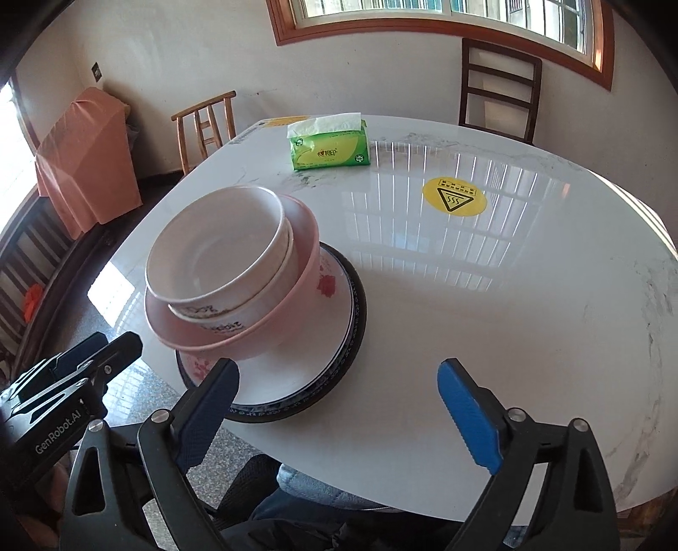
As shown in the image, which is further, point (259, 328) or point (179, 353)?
point (179, 353)

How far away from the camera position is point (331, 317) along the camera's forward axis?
0.219m

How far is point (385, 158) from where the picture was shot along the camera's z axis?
0.419m

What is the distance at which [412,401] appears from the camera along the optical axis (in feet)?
0.644

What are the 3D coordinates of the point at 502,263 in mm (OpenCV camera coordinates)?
(192, -29, 260)

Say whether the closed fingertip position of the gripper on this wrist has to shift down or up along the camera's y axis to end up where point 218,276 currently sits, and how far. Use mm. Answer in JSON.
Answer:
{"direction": "up", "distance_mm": 46}

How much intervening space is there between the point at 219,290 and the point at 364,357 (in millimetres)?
141

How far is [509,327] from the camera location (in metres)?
0.216

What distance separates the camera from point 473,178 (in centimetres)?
36.0

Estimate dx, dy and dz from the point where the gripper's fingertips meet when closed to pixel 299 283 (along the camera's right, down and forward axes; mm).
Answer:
(-23, -39, 21)

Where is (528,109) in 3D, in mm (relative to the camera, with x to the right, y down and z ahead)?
(803, -751, 675)

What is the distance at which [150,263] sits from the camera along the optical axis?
0.522 feet

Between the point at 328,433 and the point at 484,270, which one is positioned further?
the point at 484,270

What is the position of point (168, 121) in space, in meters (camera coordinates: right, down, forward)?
(-1.245, -1.223, 1.324)

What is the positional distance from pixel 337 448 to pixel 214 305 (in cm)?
14.6

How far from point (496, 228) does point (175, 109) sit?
199.8 centimetres

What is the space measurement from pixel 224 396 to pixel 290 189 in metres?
0.370

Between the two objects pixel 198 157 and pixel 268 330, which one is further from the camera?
pixel 198 157

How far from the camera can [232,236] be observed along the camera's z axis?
0.208m

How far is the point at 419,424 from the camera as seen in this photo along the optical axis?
18.4 cm

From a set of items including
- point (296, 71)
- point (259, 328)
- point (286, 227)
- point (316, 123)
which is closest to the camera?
point (259, 328)

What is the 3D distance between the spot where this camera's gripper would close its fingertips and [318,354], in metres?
0.066

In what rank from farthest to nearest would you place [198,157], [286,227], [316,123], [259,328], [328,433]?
1. [198,157]
2. [316,123]
3. [328,433]
4. [286,227]
5. [259,328]

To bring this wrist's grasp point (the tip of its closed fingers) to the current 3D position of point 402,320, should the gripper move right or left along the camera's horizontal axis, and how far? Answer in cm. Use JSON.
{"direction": "right", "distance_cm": 6.0}

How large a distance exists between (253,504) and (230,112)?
4.875ft

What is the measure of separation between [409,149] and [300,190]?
0.229 m

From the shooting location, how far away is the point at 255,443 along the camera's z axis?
19.1 cm
